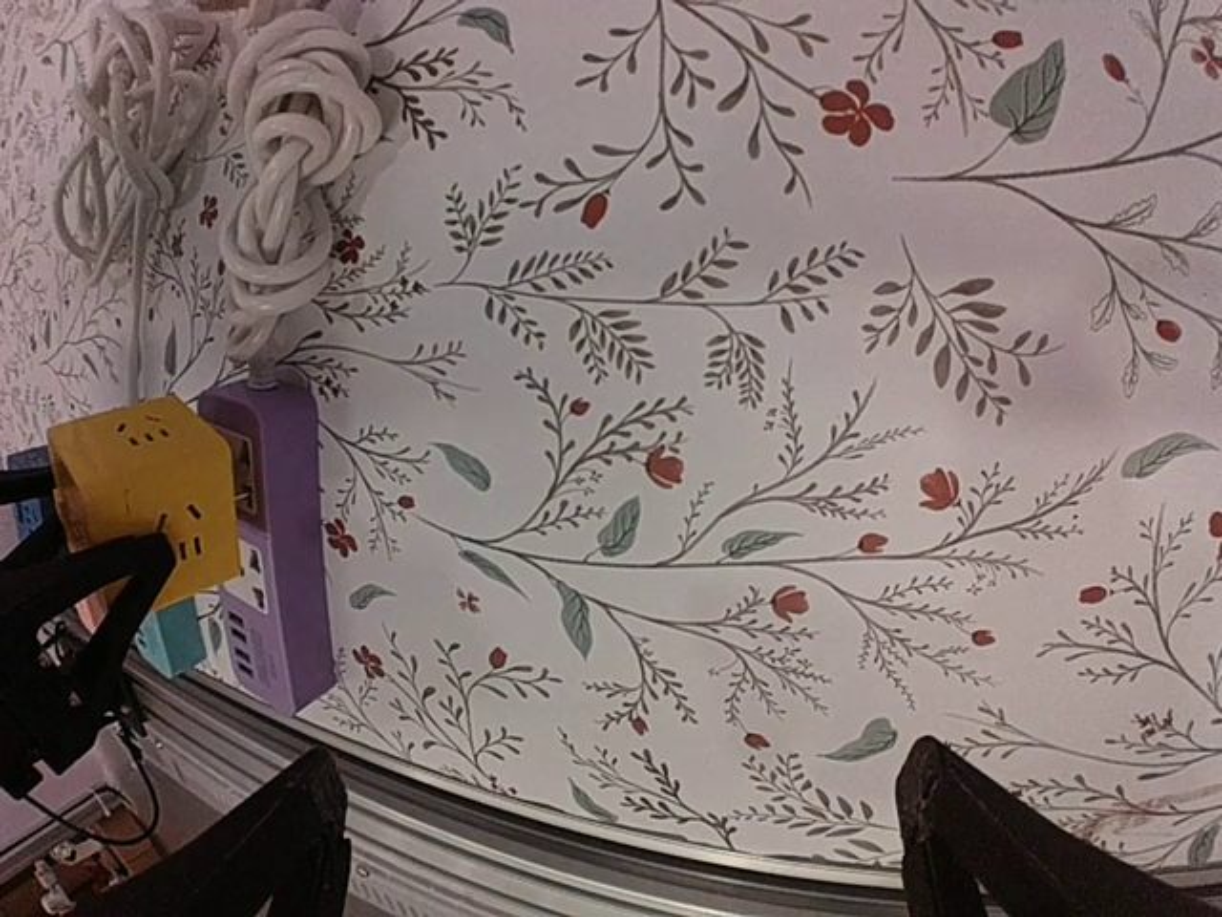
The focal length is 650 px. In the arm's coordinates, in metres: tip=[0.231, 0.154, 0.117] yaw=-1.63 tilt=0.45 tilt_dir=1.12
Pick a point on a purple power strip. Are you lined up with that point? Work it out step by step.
Purple power strip: pixel (273, 606)
Spot straight below the gripper: (768, 541)
Error right in the picture ≈ -0.200 m
Error up in the picture ≈ -0.053 m
Picture right, in the arm's axes = (cos(yaw), sin(yaw)) = (cos(-1.63), sin(-1.63)) = (-0.059, -0.998)
Picture up, in the arm's axes = (-sin(yaw), cos(yaw)) = (0.998, -0.059)
Move = error right × picture right + error up × picture up = -0.200 × (-0.059, -0.998) + (-0.053) × (0.998, -0.059) = (-0.041, 0.203) m
Target = tip + move = (0.231, 0.154) + (-0.041, 0.203) = (0.190, 0.357) m
Distance to move = √((-0.041)² + 0.203²) = 0.207 m
Lined up (within 0.02 m)? 0.207 ≥ 0.02, so no
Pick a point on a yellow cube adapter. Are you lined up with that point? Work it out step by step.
Yellow cube adapter: pixel (142, 469)
Spot straight below the gripper: (768, 541)
Error right in the picture ≈ -0.179 m
Error up in the picture ≈ 0.027 m
Picture right, in the arm's axes = (cos(yaw), sin(yaw)) = (cos(-1.63), sin(-1.63)) = (-0.059, -0.998)
Picture up, in the arm's axes = (-sin(yaw), cos(yaw)) = (0.998, -0.059)
Move = error right × picture right + error up × picture up = -0.179 × (-0.059, -0.998) + 0.027 × (0.998, -0.059) = (0.038, 0.177) m
Target = tip + move = (0.231, 0.154) + (0.038, 0.177) = (0.269, 0.331) m
Distance to move = √(0.038² + 0.177²) = 0.181 m
Lined up (within 0.02 m)? 0.181 ≥ 0.02, so no
